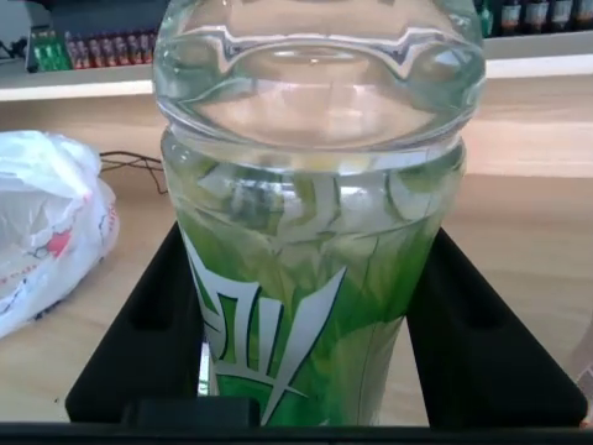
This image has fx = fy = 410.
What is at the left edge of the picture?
It is a white plastic bag.
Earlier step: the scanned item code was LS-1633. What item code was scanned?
The scanned item code was LS-1633.
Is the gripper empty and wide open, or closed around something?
The gripper appears closed around something held between its black fingers.
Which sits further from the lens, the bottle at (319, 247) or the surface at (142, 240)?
the surface at (142, 240)
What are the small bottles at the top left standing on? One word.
Shelf
